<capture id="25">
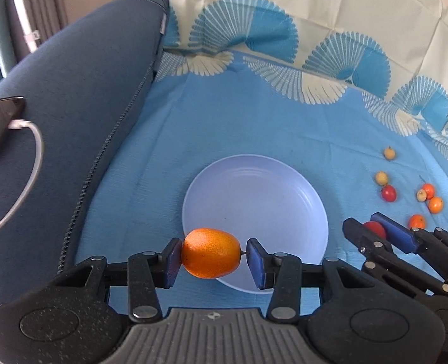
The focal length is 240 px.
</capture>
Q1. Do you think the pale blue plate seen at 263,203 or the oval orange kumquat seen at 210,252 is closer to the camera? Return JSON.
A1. {"answer": "oval orange kumquat"}

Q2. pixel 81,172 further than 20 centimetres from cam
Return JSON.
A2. {"answer": true}

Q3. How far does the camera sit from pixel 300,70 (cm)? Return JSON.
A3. {"answer_cm": 52.3}

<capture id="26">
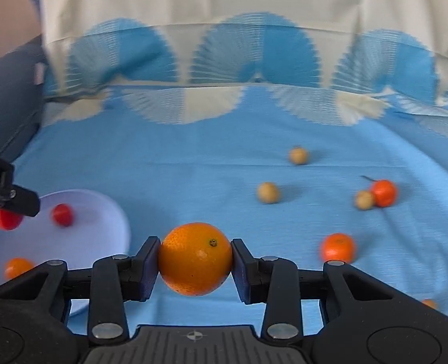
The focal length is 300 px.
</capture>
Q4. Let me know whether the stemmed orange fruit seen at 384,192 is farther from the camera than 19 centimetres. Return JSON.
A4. {"answer": true}

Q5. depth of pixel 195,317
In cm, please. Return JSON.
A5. {"answer_cm": 27.0}

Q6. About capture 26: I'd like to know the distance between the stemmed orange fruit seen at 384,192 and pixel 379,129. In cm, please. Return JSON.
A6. {"answer_cm": 16.5}

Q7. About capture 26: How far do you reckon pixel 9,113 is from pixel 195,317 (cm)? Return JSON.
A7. {"answer_cm": 52.0}

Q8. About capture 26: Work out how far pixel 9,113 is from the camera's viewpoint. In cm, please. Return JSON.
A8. {"answer_cm": 47.0}

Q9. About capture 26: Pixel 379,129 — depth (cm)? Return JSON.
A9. {"answer_cm": 46.8}

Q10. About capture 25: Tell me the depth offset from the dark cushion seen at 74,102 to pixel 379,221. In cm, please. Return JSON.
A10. {"answer_cm": -6.4}

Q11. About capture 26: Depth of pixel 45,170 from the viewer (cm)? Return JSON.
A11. {"answer_cm": 43.9}

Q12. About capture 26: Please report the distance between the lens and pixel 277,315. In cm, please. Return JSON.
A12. {"answer_cm": 6.6}

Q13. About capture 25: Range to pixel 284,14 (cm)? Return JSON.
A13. {"answer_cm": 42.4}

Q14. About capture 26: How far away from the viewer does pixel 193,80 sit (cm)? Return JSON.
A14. {"answer_cm": 59.1}

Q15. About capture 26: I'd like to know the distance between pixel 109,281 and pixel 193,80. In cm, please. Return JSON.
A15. {"answer_cm": 56.6}

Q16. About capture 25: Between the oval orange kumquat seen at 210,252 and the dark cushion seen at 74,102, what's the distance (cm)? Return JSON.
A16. {"answer_cm": 24.4}

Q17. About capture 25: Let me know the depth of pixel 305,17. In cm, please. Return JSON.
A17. {"answer_cm": 42.4}

